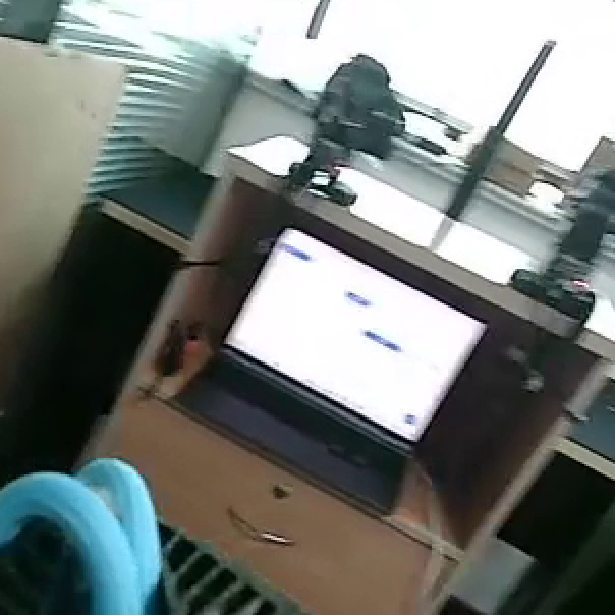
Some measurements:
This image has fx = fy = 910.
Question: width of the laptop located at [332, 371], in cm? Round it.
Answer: 34 centimetres

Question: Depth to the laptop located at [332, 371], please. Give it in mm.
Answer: 1433 millimetres

